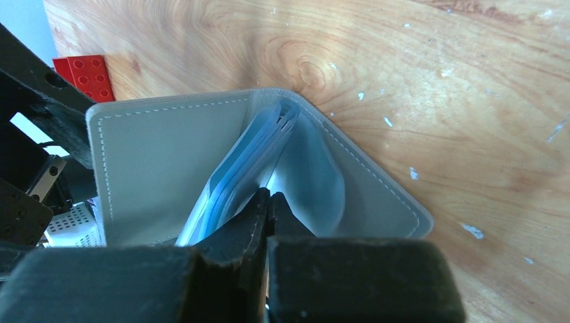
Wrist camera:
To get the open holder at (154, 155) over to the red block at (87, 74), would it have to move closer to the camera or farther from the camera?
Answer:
Farther
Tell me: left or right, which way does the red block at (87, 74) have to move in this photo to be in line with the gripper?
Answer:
Right
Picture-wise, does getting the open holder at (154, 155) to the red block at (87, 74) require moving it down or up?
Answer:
Up
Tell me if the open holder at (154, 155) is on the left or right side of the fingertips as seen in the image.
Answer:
Left
